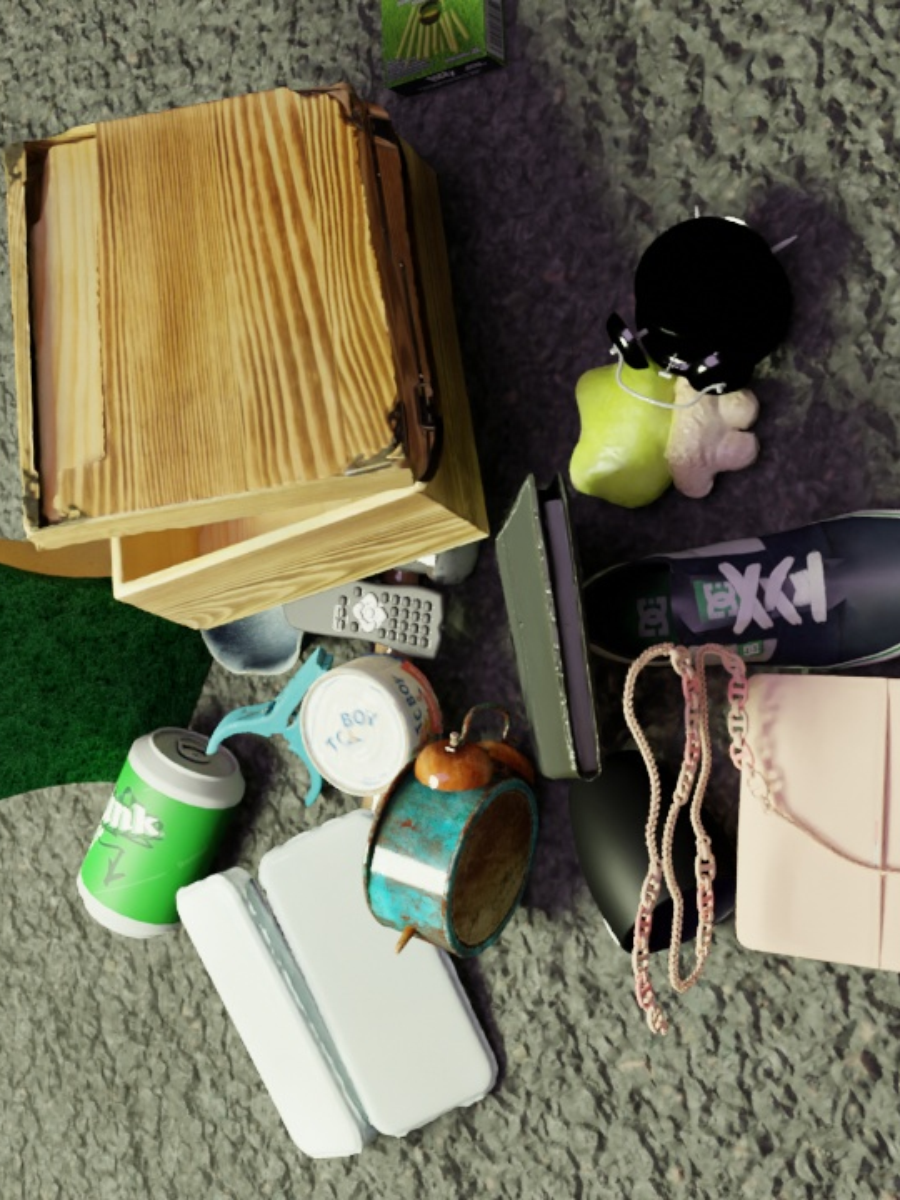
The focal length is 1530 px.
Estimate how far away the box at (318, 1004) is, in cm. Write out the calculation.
Edge pixels: (270, 849), (412, 1132)
Physical size ≈ 21.1 cm
Apparent size = √((412 - 270)² + (1132 - 849)²) = 317 px
Distance from the camera = focal length × physical size / apparent size = 1530 × 21.1 / 317 = 101.8 cm
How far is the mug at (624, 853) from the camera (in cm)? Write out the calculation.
Edge pixels: (601, 768), (695, 934)
Physical size ≈ 11.3 cm
Apparent size = √((695 - 601)² + (934 - 768)²) = 191 px
Distance from the camera = focal length × physical size / apparent size = 1530 × 11.3 / 191 = 90.5 cm
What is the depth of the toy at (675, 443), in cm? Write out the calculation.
Edge pixels: (574, 447), (759, 447)
Physical size ≈ 11.0 cm
Apparent size = 759 - 574 = 185 px
Distance from the camera = focal length × physical size / apparent size = 1530 × 11.0 / 185 = 91.0 cm
